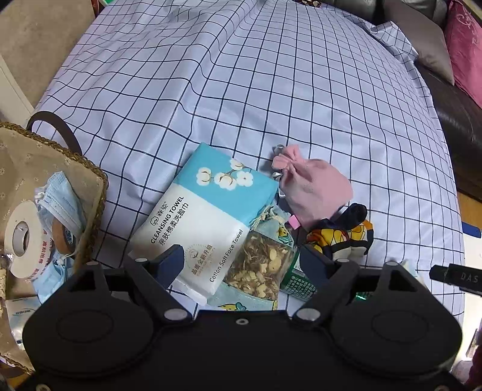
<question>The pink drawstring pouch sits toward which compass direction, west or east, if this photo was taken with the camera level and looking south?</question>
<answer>west</answer>
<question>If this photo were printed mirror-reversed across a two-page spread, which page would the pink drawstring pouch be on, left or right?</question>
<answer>left</answer>
